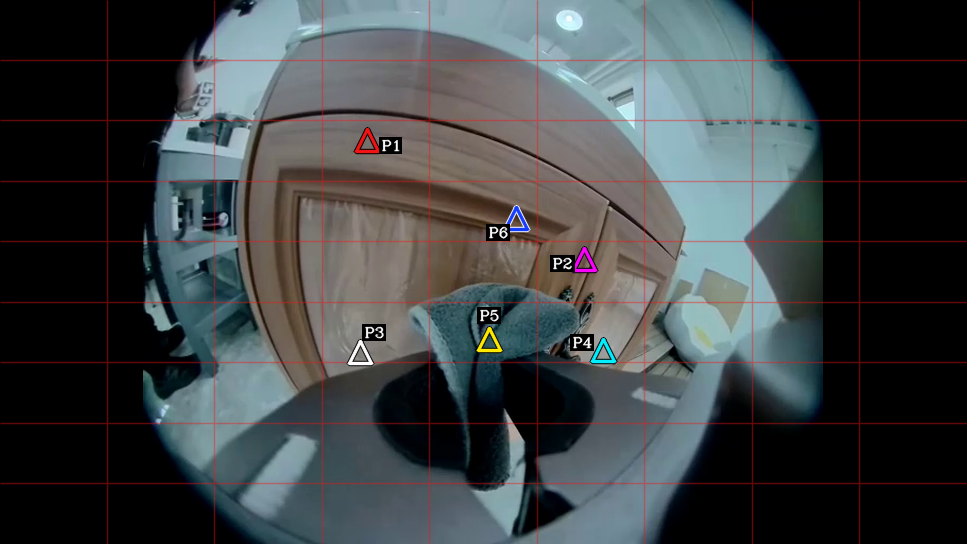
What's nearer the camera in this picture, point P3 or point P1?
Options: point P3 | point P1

point P1

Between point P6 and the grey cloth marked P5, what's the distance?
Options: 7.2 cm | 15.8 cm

7.2 cm

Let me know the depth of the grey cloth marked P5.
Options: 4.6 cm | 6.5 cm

6.5 cm

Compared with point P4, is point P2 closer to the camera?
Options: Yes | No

Yes

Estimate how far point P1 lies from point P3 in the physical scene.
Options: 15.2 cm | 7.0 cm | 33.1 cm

15.2 cm

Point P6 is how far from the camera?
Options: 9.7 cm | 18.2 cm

9.7 cm

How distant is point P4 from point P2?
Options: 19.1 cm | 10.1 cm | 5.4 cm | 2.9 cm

19.1 cm

